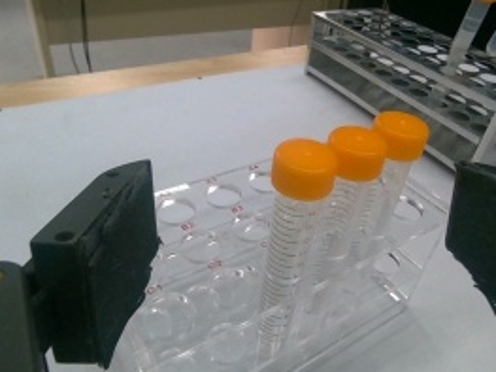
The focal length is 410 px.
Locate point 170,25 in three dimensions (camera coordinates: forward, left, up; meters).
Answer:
(1.583, 0.299, 0.622)

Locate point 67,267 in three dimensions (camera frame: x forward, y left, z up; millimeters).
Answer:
(65, 28, -13)

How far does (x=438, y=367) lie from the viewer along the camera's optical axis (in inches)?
8.15

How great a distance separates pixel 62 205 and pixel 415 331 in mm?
236

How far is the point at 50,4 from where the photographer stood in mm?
1370

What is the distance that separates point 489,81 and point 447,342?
21.8 centimetres

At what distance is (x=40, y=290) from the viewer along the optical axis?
0.218 ft

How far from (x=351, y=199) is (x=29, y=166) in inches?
10.33

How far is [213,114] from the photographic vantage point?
0.40 m

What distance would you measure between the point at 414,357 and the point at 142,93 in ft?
1.11

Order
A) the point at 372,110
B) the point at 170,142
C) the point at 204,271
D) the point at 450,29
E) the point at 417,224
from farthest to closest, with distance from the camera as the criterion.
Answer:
the point at 450,29, the point at 372,110, the point at 170,142, the point at 417,224, the point at 204,271

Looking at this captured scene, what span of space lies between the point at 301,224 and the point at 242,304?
37mm

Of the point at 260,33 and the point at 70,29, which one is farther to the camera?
the point at 260,33

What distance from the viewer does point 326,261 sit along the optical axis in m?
0.17

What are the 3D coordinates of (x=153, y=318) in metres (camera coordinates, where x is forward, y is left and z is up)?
(0.141, 0.032, -0.045)

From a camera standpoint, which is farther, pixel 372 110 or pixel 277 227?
pixel 372 110

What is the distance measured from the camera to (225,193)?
0.645 feet

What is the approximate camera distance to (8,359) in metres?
0.05

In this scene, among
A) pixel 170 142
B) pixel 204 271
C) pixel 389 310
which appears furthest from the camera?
pixel 170 142

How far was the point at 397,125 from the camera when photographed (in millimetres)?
151

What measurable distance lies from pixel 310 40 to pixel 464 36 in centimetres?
16.3

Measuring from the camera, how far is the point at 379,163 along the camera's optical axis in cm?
13.9

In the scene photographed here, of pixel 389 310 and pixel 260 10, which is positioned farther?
pixel 260 10
